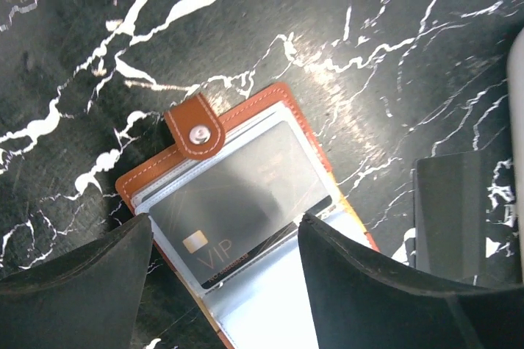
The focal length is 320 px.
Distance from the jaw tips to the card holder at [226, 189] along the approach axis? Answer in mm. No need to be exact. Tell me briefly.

The gripper's remaining advance to be level with the card holder at [226, 189] is 21 millimetres.

